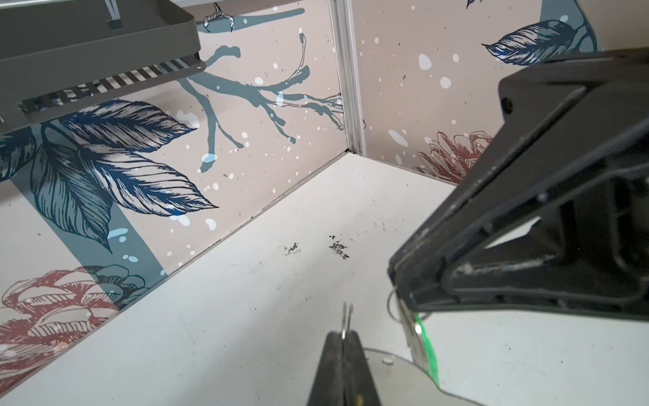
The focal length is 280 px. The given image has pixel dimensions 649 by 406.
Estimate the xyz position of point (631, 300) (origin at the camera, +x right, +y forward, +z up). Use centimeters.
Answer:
(8.8, 7.8, -2.6)

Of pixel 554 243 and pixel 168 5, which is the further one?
pixel 168 5

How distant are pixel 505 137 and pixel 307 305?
41.6cm

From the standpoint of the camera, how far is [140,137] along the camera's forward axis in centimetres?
49.7

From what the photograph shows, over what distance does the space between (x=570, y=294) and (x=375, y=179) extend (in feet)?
2.008

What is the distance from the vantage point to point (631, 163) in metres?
0.063

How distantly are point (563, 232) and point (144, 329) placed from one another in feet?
1.845

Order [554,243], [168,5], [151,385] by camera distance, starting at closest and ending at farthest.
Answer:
[554,243] < [168,5] < [151,385]

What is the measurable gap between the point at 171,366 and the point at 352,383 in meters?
0.450

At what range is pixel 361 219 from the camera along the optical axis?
58.8cm

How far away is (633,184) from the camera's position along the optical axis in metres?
0.069

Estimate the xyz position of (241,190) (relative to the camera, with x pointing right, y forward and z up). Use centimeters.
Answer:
(-18.6, 65.9, 2.8)

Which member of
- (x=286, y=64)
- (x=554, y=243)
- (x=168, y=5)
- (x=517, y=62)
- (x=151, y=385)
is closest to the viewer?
(x=554, y=243)

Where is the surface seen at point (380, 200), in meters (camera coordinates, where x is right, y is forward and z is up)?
(0.127, 0.625, 0.008)

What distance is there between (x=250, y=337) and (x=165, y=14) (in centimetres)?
45.0

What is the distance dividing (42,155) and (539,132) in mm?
578

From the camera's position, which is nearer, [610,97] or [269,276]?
[610,97]

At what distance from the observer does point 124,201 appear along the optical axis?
1.673ft

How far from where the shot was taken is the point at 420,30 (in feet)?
1.807

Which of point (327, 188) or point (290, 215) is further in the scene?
point (327, 188)

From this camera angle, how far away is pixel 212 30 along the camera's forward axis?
1.681 ft

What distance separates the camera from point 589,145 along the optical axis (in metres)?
0.065

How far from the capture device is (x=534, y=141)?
3.20 inches
